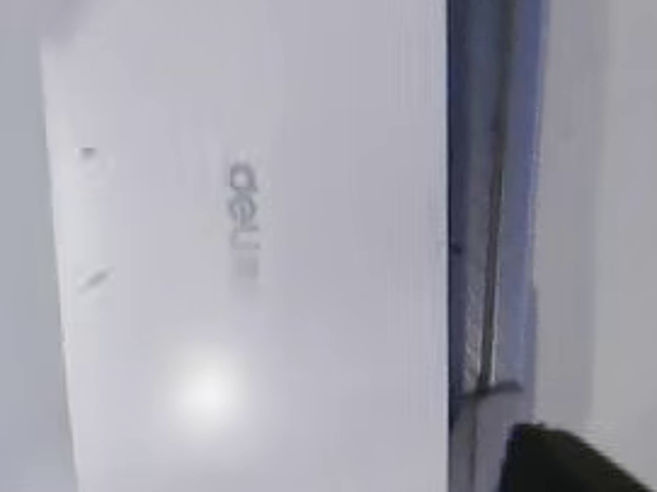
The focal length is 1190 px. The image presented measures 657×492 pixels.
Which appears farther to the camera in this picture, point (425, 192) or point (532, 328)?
point (532, 328)

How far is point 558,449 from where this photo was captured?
0.116 meters

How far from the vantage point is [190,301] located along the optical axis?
192 mm

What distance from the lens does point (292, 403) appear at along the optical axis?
0.197 m

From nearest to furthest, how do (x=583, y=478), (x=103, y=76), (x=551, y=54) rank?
1. (x=583, y=478)
2. (x=103, y=76)
3. (x=551, y=54)

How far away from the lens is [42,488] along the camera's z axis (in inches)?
9.33

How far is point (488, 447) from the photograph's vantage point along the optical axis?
0.746 feet

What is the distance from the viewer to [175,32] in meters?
0.185

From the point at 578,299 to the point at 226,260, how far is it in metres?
0.074

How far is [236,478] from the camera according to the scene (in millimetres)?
201

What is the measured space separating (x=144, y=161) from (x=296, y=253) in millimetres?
29

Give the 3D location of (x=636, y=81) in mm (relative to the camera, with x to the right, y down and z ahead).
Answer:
(53, -29, 221)

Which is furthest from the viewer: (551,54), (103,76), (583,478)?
(551,54)

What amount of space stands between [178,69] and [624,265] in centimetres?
9.4

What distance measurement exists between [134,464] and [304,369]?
0.034 meters

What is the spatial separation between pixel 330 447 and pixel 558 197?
0.065 m

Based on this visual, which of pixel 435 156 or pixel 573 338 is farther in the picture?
pixel 573 338

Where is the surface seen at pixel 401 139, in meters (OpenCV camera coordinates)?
(0.011, -0.017, 0.188)

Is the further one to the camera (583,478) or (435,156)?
(435,156)

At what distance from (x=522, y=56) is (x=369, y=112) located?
41 millimetres

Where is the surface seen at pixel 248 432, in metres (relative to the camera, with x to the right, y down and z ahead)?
(-0.013, 0.031, 0.198)

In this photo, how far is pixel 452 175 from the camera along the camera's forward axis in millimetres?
219

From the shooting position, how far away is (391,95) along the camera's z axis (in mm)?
187
